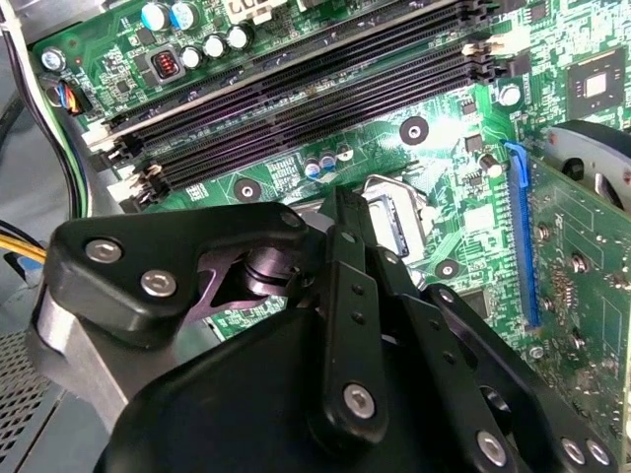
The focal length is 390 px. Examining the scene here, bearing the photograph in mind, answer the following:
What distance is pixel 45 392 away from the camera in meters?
0.13

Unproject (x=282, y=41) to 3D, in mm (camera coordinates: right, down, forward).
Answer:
(-12, -71, 143)

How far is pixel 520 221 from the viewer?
174 millimetres

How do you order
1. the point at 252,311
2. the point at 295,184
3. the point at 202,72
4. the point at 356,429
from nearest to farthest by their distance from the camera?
the point at 356,429 → the point at 202,72 → the point at 295,184 → the point at 252,311

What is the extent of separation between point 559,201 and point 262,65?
0.12 m

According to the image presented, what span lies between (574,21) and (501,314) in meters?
0.14

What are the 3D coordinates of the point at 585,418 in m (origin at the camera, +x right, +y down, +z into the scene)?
(0.128, 0.088, 0.183)

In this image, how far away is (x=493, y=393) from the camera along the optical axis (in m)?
0.10

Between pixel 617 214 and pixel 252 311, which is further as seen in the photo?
pixel 252 311

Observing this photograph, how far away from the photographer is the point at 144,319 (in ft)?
0.22

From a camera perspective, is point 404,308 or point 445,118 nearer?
point 404,308

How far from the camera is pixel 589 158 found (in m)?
0.12

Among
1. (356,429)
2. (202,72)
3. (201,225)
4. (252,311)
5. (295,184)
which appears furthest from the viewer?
(252,311)

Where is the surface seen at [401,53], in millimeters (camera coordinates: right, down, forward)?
(33, -68, 146)

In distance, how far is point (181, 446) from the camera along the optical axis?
0.05m

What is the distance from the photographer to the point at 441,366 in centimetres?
8.1

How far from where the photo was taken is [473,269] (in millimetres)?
200

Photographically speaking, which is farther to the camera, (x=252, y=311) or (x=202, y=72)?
(x=252, y=311)

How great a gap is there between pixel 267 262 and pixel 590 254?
0.11m

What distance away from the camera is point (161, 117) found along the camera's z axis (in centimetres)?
13.3

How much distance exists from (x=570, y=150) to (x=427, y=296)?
0.234 ft

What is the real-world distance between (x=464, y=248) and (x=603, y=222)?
0.254 ft

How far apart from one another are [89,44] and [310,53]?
0.09 m
